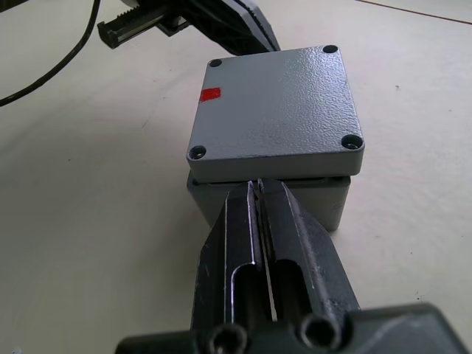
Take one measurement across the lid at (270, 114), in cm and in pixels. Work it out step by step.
Physical size ≈ 6.6 cm
Edge pixels: (195, 118), (354, 110)
Size in pixels = √((354 − 195)² + (118 − 110)²) = 159 px
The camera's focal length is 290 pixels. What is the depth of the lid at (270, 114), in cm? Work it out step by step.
Depth = focal length × physical size / size in pixels = 290 × 6.6 / 159 = 12.0 cm
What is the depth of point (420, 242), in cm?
15.0
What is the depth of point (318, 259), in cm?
6.4
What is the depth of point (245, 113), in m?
0.12
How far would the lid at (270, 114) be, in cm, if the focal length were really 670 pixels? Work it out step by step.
Depth = focal length × physical size / size in pixels = 670 × 6.6 / 159 = 27.8 cm
